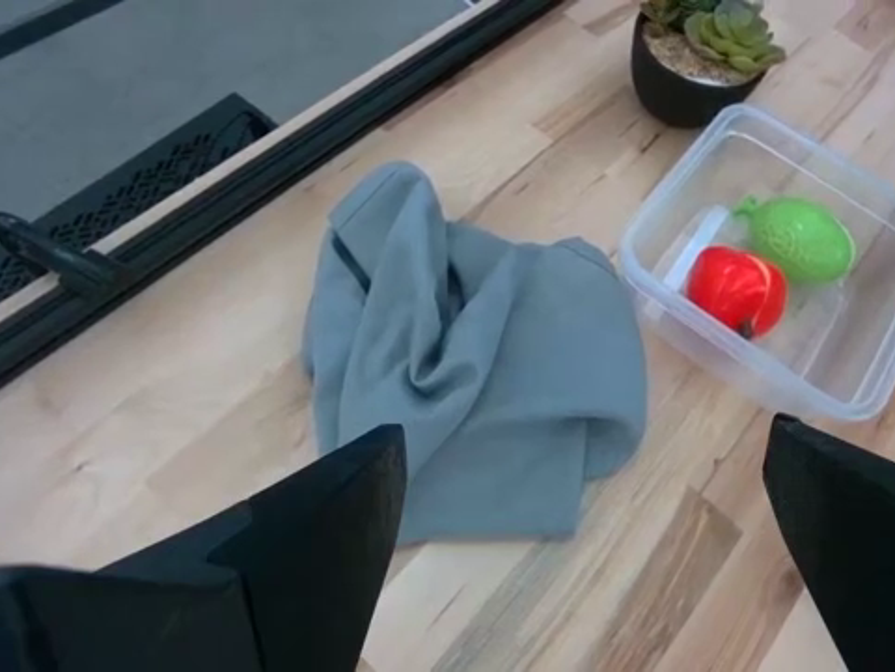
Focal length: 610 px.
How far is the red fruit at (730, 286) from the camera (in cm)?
36.8
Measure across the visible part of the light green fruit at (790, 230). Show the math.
Actual span: about 8.7 cm
Opposite edges: (749, 198), (846, 274)
Span in pixels = sqrt((846 - 749)^2 + (274 - 198)^2) = 123 px
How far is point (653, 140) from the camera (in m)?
0.468
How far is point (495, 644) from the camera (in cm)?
30.7
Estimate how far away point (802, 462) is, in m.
0.092
